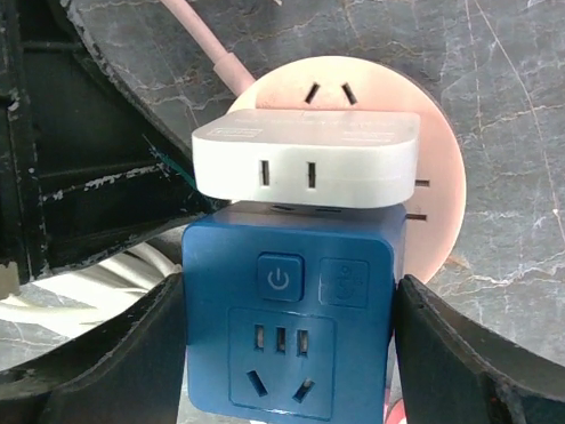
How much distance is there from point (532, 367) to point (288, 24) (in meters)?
0.172

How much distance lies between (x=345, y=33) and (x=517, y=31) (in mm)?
71

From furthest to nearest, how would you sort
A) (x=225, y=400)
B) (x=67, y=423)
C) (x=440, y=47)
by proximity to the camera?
(x=440, y=47) > (x=225, y=400) > (x=67, y=423)

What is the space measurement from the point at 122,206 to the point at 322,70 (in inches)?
3.31

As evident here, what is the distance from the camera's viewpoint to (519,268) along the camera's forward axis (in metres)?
0.223

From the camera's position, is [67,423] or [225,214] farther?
[225,214]

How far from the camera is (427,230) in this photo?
0.186m

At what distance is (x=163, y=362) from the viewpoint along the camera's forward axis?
11.3 cm

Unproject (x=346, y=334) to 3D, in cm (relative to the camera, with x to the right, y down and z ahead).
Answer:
(1.7, 3.2, 12.9)

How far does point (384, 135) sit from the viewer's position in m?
0.136

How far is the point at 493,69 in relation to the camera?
0.206 meters

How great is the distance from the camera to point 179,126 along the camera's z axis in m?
0.224

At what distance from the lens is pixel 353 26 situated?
0.682 feet

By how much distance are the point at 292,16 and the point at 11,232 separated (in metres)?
0.141

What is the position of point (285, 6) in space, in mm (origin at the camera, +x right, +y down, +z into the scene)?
(2, -86, 209)

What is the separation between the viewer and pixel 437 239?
186 millimetres

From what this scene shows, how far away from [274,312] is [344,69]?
93 mm

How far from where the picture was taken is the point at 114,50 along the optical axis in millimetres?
220

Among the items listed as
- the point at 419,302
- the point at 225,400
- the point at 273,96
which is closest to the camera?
the point at 419,302

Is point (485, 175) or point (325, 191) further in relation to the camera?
point (485, 175)

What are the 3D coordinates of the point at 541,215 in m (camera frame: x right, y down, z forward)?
(0.116, 0.002, 0.217)

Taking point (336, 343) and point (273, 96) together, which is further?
point (273, 96)

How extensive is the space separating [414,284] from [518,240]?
0.113 m
